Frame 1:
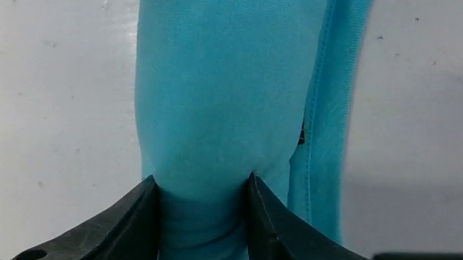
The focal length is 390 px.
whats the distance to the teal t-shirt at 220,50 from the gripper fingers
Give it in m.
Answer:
0.054 meters
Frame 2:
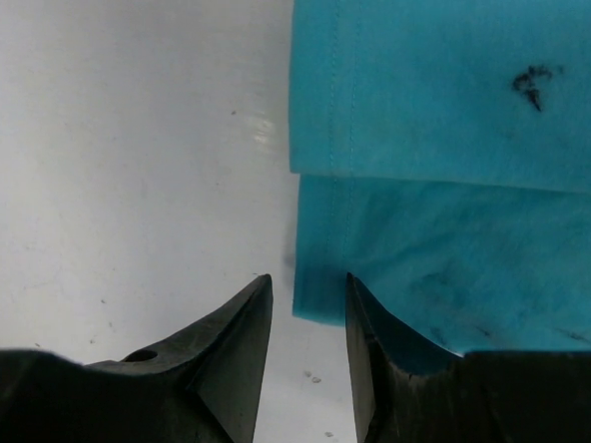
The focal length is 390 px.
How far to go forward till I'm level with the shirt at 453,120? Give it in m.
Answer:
0.016 meters
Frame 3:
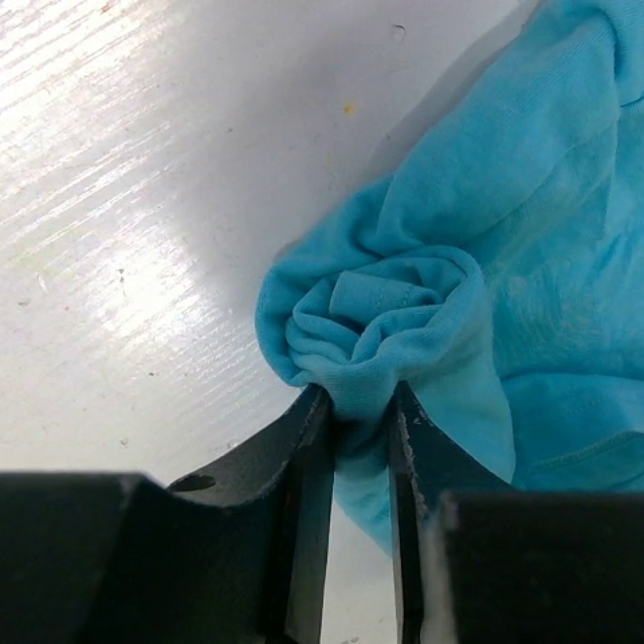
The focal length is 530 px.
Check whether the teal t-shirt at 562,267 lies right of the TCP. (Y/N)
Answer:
Y
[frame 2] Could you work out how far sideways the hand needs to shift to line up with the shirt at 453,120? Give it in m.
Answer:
Right: 0.043 meters
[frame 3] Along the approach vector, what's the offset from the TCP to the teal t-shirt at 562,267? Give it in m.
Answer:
0.042 meters
